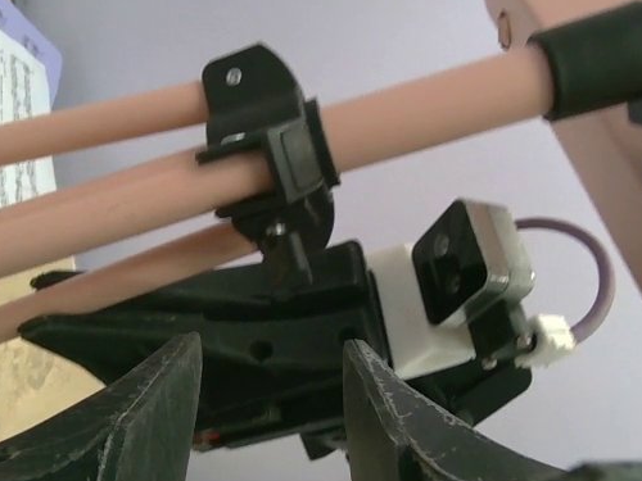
Query: The folded pink tubes near column 68, row 191 closer than 0.3m to the lens?
Result: yes
Query: Between the folded pink tubes near column 68, row 191 and the spot at column 410, row 159, how far is it?
Result: roughly 0.520m
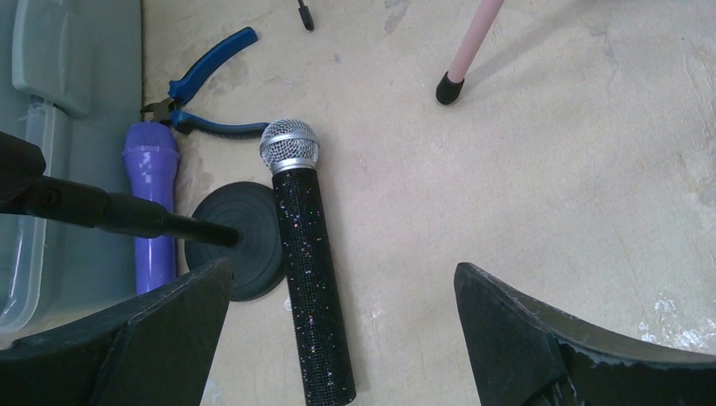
Query: The black-silver microphone near column 314, row 283 closer than 0.2m to the lens?
Result: no
Query: Between the purple microphone near column 152, row 176 and the blue-handled pliers near column 200, row 81, how far is it?
Result: roughly 0.118m
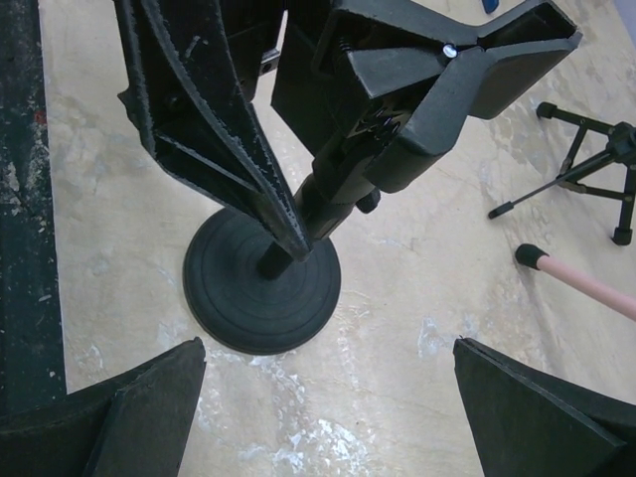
Query: The tabletop near column 404, row 299 closer than 0.2m to the lens?
Result: no
Query: Between the tabletop near column 404, row 299 and the spot at column 432, row 169, how far is it?
Result: roughly 0.128m
